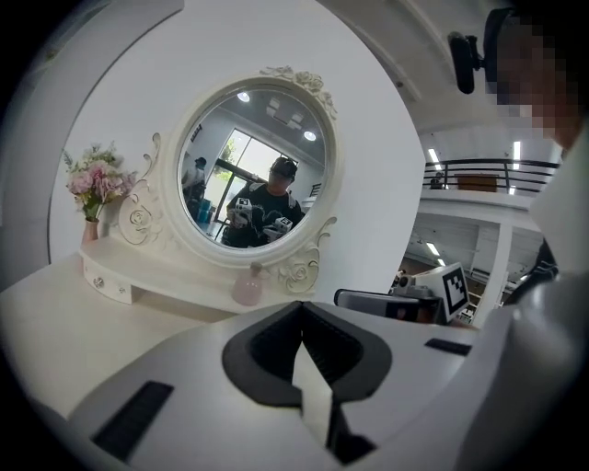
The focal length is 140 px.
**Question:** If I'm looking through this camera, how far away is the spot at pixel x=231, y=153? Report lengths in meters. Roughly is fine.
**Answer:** 0.36 m

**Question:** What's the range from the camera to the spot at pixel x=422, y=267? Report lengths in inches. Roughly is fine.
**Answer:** 157 in

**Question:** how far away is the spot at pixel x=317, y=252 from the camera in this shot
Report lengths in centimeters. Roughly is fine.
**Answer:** 48 cm

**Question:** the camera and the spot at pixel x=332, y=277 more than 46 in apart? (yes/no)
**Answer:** no

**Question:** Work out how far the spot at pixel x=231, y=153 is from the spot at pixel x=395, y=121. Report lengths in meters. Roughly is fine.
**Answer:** 0.90 m

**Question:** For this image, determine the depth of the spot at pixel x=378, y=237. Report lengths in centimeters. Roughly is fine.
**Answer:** 64 cm

